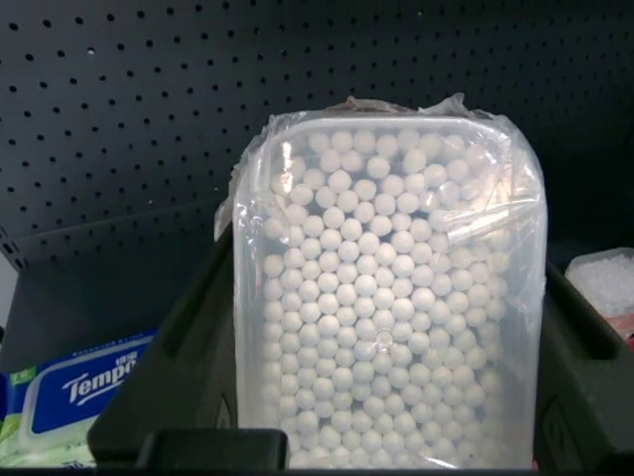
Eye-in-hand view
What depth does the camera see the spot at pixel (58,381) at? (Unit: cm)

Depth: 34.5 cm.

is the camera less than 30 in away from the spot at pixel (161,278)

Yes

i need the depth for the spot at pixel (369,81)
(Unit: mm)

I'd estimate 489 mm.

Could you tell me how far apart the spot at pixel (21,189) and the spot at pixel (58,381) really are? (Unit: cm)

I'd say 22.5 cm.

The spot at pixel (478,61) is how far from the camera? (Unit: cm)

50.9 cm from the camera.

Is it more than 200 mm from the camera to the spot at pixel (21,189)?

Yes

